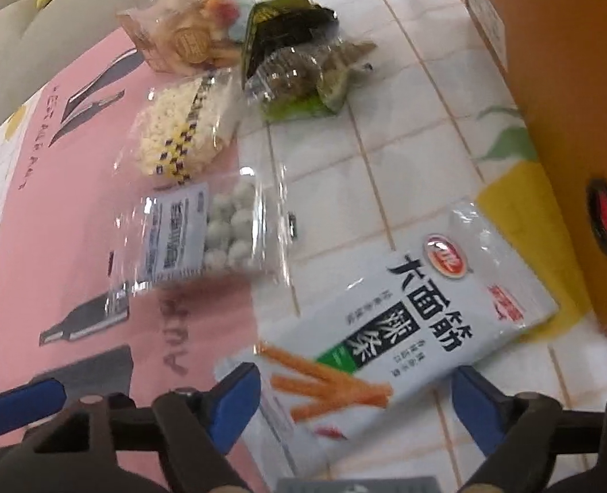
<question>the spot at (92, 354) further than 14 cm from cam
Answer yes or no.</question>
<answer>yes</answer>
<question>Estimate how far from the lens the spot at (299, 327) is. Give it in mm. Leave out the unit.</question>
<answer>177</answer>
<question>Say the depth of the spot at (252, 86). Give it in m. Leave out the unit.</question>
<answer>0.226</answer>
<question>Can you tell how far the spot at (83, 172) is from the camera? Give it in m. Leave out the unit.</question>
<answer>0.315</answer>
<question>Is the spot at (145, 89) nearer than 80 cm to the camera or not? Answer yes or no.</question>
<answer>yes</answer>
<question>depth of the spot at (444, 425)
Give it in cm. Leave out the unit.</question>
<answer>14.5</answer>
